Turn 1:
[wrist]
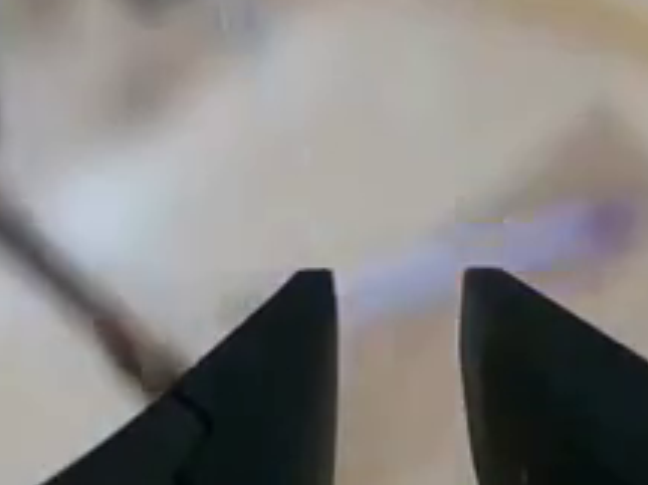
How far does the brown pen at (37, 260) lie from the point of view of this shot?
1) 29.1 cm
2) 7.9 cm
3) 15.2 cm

1)

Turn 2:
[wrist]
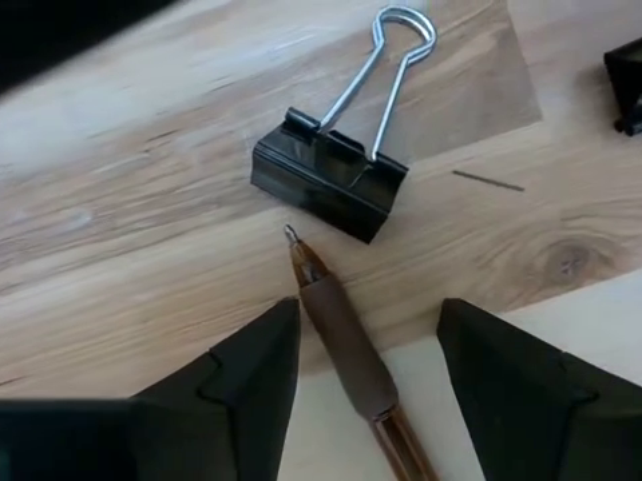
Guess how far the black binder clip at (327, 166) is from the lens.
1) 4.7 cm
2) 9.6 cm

2)

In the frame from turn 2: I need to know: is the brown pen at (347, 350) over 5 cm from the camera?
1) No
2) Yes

2)

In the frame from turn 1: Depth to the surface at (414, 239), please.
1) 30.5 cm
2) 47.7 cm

1)

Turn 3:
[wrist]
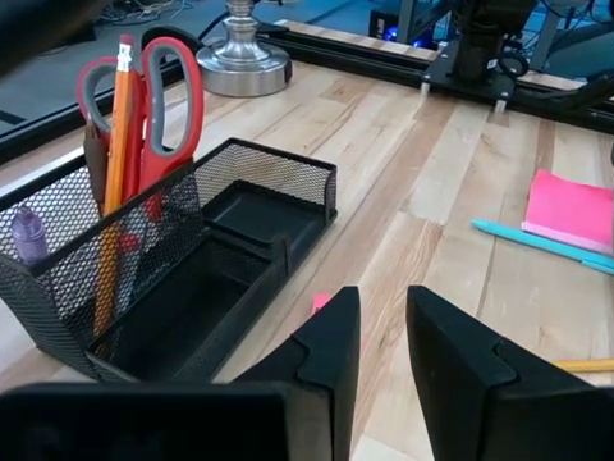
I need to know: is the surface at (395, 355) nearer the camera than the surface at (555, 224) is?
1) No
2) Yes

2)

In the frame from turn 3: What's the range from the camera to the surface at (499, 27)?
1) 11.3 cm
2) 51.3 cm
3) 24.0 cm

2)

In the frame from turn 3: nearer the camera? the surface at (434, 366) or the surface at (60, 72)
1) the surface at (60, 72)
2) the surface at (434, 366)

2)

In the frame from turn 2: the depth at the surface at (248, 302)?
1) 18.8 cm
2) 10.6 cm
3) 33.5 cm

2)

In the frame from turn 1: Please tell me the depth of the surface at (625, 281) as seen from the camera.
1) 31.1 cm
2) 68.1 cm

1)

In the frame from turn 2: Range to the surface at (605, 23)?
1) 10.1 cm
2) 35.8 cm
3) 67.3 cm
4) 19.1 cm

1)

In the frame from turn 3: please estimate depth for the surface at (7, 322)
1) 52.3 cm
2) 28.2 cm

2)

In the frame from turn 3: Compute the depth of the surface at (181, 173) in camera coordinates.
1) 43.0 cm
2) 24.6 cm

2)

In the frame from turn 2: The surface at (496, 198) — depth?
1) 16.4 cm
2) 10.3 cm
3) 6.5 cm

2)

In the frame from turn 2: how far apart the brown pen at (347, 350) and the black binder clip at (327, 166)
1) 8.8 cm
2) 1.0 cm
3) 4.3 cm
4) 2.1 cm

3)

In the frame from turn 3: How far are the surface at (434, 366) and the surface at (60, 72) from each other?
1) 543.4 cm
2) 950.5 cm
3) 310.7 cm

3)

